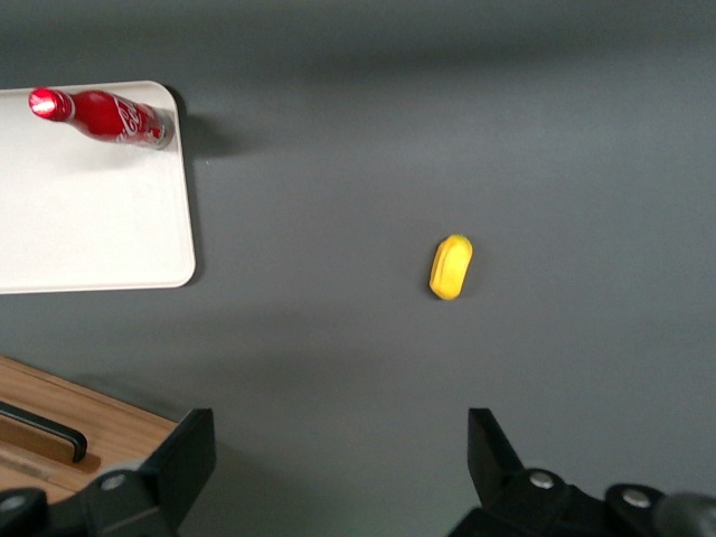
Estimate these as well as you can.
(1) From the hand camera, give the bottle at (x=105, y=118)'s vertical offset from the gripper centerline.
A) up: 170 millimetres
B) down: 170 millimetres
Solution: A) up: 170 millimetres
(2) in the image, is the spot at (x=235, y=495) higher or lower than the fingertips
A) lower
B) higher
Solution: A) lower
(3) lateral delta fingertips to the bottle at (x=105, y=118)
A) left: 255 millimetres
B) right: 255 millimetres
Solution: A) left: 255 millimetres
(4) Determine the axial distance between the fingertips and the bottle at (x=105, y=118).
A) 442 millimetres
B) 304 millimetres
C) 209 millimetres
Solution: B) 304 millimetres
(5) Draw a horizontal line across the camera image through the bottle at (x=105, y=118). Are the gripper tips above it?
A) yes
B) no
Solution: B) no
